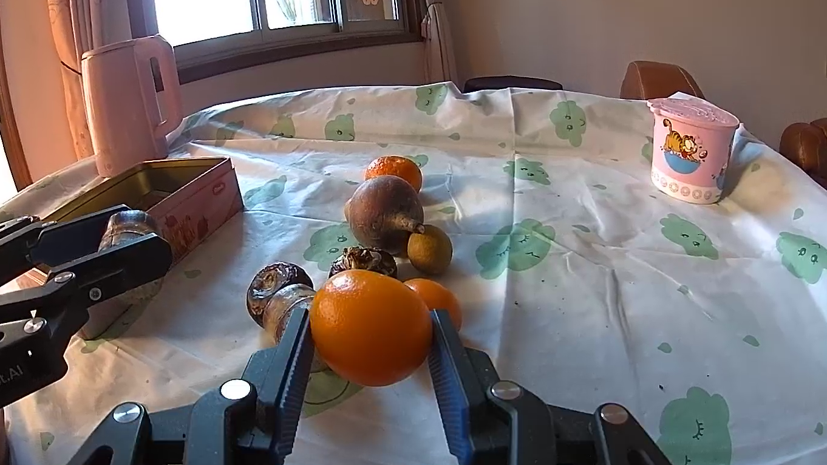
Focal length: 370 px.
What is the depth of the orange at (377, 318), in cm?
10.4
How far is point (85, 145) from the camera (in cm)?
90.2
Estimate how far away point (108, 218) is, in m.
0.147
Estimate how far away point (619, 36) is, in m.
1.683
